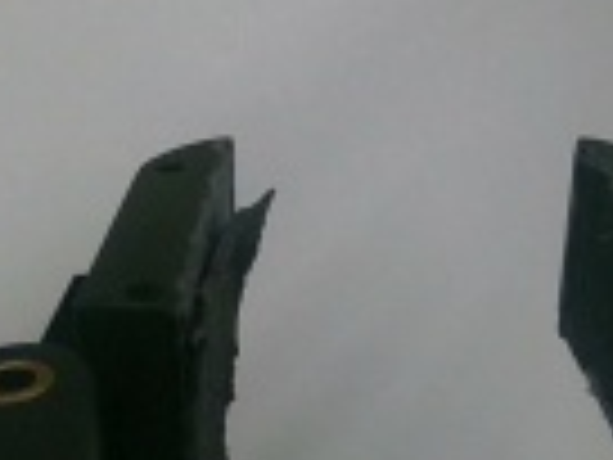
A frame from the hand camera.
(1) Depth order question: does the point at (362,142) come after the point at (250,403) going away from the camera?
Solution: yes
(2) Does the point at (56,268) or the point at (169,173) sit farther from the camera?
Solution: the point at (56,268)
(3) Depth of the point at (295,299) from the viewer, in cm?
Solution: 20.6 cm
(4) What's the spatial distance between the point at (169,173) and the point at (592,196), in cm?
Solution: 4.2 cm
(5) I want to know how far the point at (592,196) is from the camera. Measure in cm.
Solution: 9.6 cm
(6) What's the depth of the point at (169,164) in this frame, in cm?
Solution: 10.3 cm
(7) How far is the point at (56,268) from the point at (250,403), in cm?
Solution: 4.9 cm
